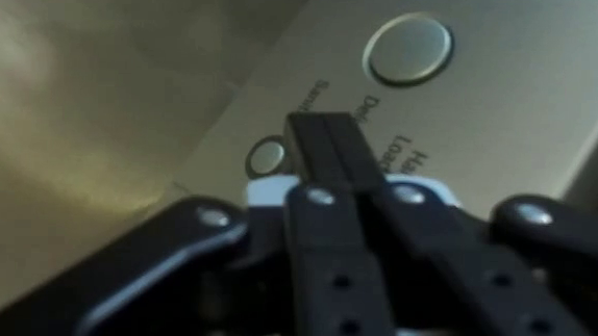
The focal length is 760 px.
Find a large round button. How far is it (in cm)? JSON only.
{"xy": [410, 47], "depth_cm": 19.1}
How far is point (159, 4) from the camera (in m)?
0.333
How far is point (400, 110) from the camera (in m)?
0.182
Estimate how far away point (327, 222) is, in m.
0.119
